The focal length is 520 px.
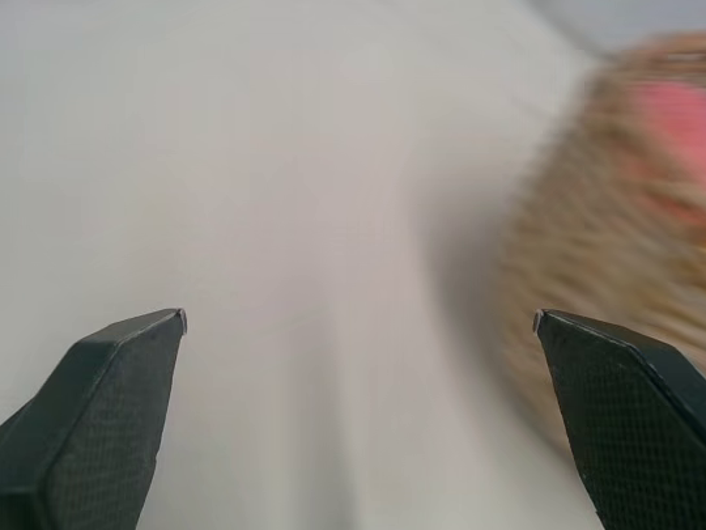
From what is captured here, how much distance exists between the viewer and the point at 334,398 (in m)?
0.193

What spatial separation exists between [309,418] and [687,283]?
0.124m

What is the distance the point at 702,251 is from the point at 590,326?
6.5cm

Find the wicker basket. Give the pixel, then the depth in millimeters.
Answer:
(647, 241), 143 millimeters

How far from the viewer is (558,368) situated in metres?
0.096

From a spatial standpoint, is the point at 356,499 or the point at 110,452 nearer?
the point at 110,452

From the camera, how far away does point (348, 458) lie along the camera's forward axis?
179mm

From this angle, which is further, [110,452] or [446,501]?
[446,501]

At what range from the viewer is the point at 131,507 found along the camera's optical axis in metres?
0.072

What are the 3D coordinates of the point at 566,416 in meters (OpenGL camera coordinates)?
(0.038, -0.027, -0.092)

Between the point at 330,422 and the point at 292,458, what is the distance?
0.020 m

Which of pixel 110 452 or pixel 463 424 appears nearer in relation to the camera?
pixel 110 452

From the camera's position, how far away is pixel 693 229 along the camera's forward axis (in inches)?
5.23

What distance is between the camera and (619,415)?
3.00 inches

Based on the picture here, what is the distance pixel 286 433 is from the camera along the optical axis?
179 mm

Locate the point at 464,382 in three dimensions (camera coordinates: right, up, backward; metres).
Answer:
(0.045, -0.048, -0.209)

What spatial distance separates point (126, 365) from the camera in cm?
7.2

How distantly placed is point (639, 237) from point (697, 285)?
1.9cm
